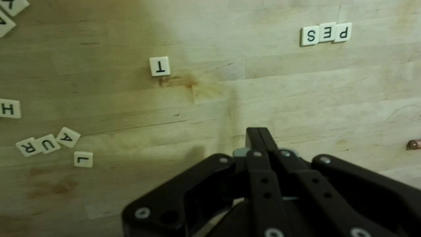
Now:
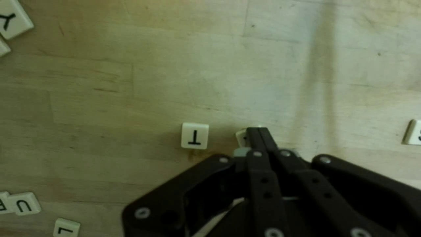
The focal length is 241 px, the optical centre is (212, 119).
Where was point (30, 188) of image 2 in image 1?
[50, 131]
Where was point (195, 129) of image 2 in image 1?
[159, 60]
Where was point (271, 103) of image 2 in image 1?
[206, 32]
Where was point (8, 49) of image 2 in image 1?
[14, 24]
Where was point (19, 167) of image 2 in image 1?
[38, 115]
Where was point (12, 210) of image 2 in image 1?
[40, 150]
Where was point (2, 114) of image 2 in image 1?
[18, 75]
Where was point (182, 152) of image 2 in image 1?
[154, 81]
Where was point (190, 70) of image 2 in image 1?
[145, 18]
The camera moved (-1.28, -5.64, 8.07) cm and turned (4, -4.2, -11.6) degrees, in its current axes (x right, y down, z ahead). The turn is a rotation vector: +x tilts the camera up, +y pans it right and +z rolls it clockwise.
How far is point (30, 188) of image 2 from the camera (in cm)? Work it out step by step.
Same point in image 1: (50, 131)
Lens distortion: small
Without the rotation = (50, 131) rotated by (-4, 4.2, 11.6) degrees = (73, 117)
Parallax in y = 117 − 188 = -71 px
Pixels from centre = 117 − 119 = -2 px
Depth = (focal length × move down − pixels from centre × move ahead) ÷ parallax = (241 × (-5.64) − (-2) × 8.07) ÷ (-71) = (-1359.24 − (-16.14)) ÷ (-71) = -1343.1 ÷ (-71) = 18.9 cm
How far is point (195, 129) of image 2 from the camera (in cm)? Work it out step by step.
Same point in image 1: (159, 60)
Lens distortion: small
Without the rotation = (159, 60) rotated by (-4, 4.2, 11.6) degrees = (189, 71)
Parallax in y = 71 − 129 = -58 px
Pixels from centre = 71 − 119 = -48 px
Depth = (focal length × move down − pixels from centre × move ahead) ÷ parallax = (241 × (-5.64) − (-48) × 8.07) ÷ (-58) = (-1359.24 − (-387.36)) ÷ (-58) = -971.88 ÷ (-58) = 16.8 cm
